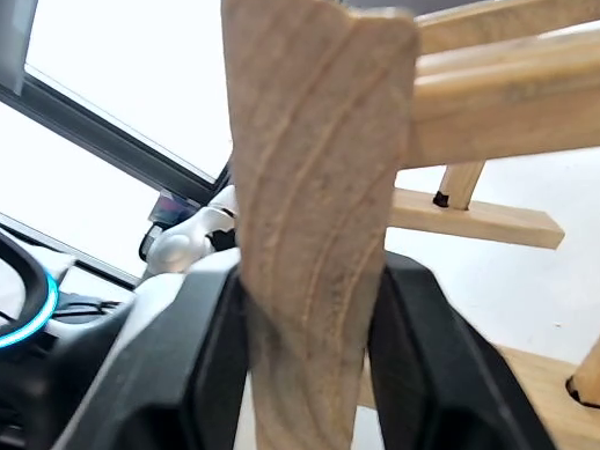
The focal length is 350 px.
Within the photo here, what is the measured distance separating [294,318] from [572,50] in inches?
2.94

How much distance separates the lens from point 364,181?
0.219 ft

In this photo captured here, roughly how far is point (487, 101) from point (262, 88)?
42mm

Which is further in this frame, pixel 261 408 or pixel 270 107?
pixel 261 408

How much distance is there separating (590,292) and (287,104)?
352 millimetres

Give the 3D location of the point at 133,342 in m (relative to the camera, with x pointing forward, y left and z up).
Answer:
(0.059, 0.028, -0.020)

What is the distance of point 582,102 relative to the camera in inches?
2.63

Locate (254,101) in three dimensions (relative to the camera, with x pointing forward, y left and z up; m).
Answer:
(0.065, 0.008, 0.022)

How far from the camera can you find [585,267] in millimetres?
313

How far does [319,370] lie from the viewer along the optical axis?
0.080 metres

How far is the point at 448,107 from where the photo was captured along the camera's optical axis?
69mm

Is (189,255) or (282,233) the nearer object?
(282,233)

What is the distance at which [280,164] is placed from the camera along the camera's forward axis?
0.067m

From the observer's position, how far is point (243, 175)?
0.225 ft

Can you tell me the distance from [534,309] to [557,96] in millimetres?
333

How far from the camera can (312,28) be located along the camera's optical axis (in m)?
0.060

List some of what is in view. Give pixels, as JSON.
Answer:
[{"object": "crossbar", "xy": [478, 219]}]

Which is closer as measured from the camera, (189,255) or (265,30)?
(265,30)
